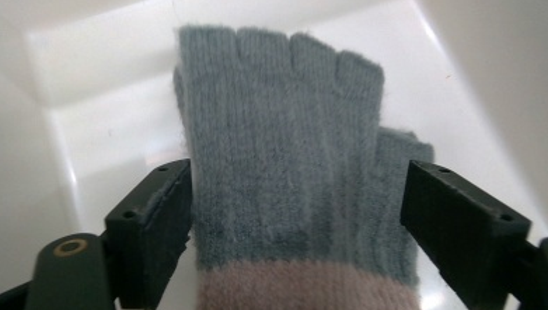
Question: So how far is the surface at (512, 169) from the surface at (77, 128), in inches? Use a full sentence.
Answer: The real-world distance between the surface at (512, 169) and the surface at (77, 128) is approximately 8.9 inches.

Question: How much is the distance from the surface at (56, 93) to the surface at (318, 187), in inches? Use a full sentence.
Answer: In the real scene, the surface at (56, 93) and the surface at (318, 187) are separated by 5.6 inches, point to point.

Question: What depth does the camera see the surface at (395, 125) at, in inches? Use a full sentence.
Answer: In this image, the depth of the surface at (395, 125) is roughly 6.4 inches.

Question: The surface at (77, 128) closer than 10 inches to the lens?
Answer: Yep

